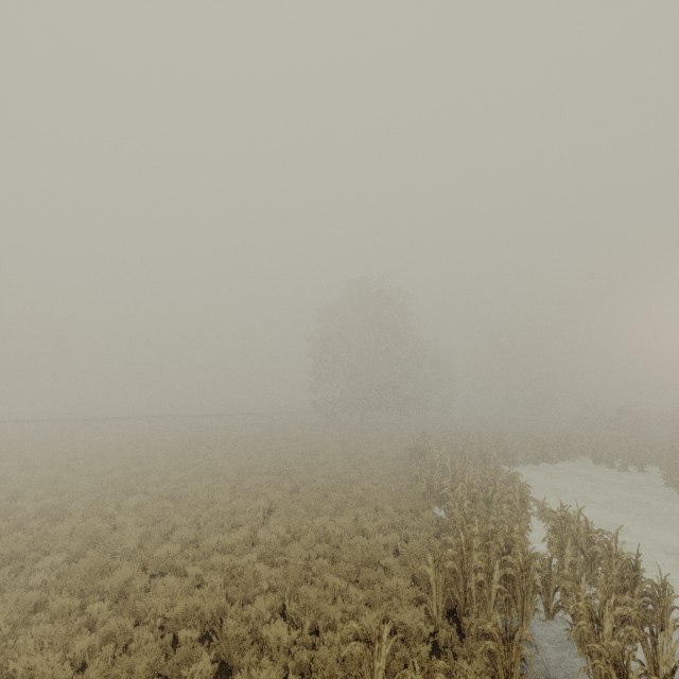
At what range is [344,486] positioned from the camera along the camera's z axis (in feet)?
51.9

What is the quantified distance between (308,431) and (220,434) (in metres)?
8.30

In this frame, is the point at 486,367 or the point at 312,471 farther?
the point at 486,367

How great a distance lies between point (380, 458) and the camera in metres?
21.5

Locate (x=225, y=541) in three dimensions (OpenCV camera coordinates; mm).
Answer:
(-3430, 6079, 10211)

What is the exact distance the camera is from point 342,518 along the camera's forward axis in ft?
37.7

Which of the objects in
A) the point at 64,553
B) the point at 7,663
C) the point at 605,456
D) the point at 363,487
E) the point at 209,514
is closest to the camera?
the point at 7,663

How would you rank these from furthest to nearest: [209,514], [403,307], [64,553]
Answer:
[403,307], [209,514], [64,553]

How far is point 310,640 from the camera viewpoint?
6516mm

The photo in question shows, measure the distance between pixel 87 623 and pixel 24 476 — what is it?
42.1ft

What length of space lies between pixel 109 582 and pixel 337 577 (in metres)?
5.07

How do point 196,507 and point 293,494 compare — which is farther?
point 293,494

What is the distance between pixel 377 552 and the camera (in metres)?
9.24

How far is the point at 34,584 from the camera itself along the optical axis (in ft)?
25.0

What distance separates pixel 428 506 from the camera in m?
13.2

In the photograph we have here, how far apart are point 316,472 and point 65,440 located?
801 inches

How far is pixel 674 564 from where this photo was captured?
11.5 meters

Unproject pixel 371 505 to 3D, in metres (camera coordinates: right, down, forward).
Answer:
(1.34, 6.88, 14.06)

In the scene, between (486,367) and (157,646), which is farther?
(486,367)

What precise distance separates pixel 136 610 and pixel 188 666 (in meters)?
2.15
